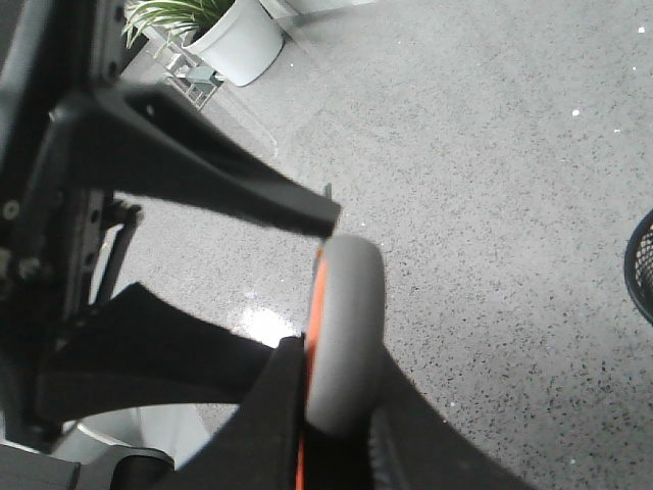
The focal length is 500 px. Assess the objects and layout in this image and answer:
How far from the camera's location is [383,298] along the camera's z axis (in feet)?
0.279

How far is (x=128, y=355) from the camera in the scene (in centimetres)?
14.9

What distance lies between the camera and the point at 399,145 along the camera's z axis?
1.884 feet

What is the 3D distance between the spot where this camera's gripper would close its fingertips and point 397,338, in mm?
310

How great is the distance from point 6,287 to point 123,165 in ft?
0.193

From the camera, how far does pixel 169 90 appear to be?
0.152 metres

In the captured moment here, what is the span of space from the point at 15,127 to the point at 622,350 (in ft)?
1.072

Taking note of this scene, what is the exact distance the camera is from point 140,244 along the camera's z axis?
911 mm

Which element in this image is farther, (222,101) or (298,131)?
(222,101)

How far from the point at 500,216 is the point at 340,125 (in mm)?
328

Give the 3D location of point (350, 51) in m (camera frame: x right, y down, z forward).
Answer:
(0.032, -0.294, 0.808)

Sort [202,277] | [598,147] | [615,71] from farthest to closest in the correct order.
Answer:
1. [202,277]
2. [615,71]
3. [598,147]

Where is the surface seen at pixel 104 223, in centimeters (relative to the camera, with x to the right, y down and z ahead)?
(-7.6, -0.4, 16.8)

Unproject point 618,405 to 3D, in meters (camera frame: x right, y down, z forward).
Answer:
(0.166, 0.098, 0.290)

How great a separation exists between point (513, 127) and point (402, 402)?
444mm

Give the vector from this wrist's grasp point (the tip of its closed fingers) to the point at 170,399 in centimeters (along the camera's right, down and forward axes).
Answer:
(-4.7, 1.7, 3.0)

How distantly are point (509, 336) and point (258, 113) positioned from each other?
0.678 metres

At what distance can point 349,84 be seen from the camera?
74.5cm

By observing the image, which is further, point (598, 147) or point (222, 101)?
point (222, 101)

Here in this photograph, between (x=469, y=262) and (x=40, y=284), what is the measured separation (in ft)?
1.090

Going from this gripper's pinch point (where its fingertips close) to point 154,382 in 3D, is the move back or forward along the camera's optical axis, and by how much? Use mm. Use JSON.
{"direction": "forward", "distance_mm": 28}

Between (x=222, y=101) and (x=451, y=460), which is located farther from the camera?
(x=222, y=101)

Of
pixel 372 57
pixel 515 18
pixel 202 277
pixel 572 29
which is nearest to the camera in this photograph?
pixel 572 29

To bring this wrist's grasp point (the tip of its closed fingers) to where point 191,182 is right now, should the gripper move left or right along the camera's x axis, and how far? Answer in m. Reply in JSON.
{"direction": "left", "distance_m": 0.036}

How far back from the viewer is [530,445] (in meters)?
0.308

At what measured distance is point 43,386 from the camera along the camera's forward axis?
0.144m

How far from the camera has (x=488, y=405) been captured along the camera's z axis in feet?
1.108
